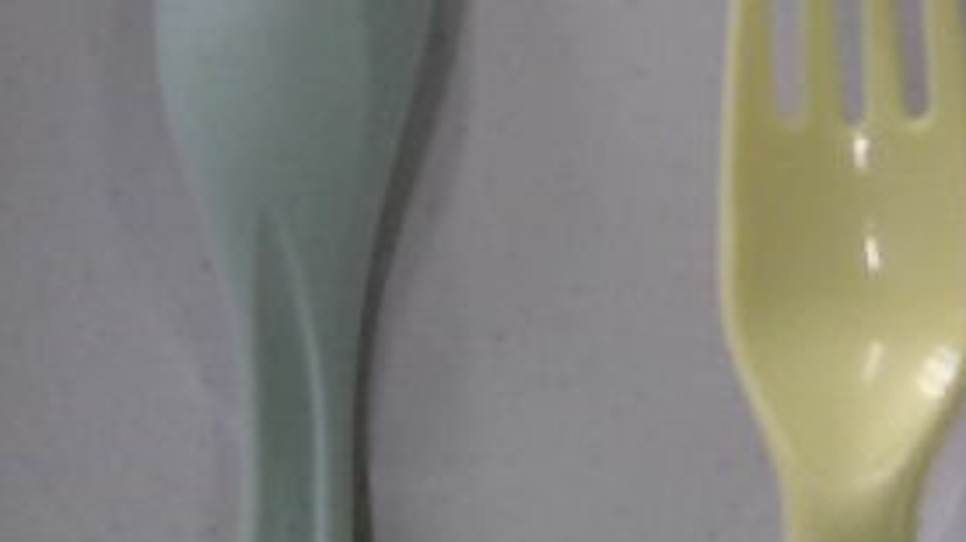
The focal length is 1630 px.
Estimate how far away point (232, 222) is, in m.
0.203
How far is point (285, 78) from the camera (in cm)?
19.8
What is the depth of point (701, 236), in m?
0.212
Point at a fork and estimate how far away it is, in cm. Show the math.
Location: (855, 274)
Endpoints: (747, 391), (964, 391)
Apparent span = 964 - 747 = 217 px
Physical span ≈ 2.0 cm
Distance from the camera = focal length × physical span / apparent span = 1630 × 2.0 / 217 = 15.0 cm
